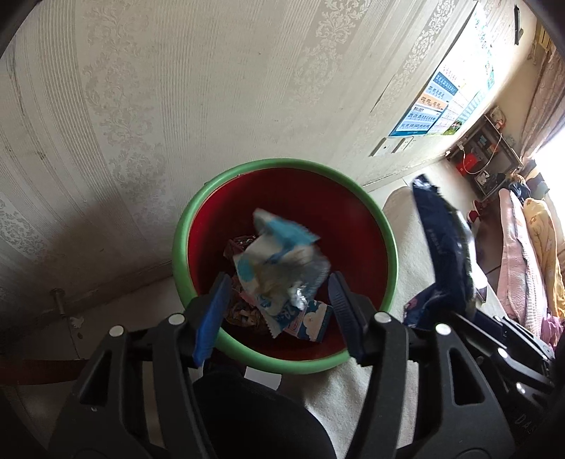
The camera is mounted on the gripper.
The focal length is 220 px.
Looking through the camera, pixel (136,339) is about 6.4 cm away.
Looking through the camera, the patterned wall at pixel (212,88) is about 21.1 cm away.
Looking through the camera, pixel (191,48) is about 15.2 cm away.
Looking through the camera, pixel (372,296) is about 23.3 cm away.
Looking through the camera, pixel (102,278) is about 38.7 cm away.
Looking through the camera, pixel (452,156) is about 174.3 cm away.
